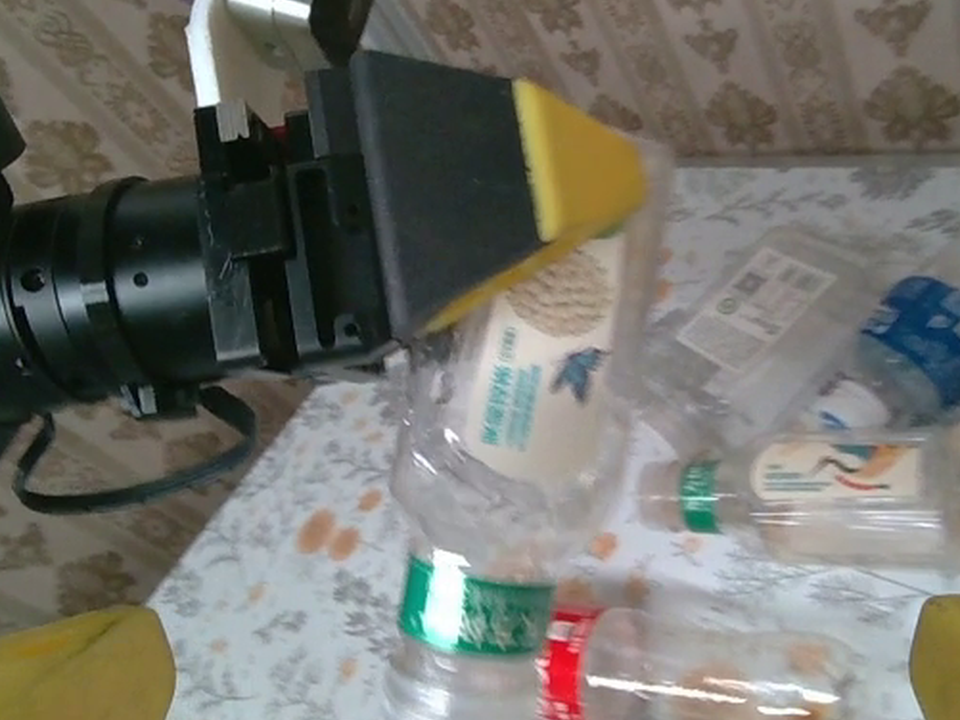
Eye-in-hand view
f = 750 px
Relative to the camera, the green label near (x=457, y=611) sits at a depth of 0.178 meters.
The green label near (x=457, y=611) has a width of 0.018 meters.
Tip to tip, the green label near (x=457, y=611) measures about 0.036 meters.
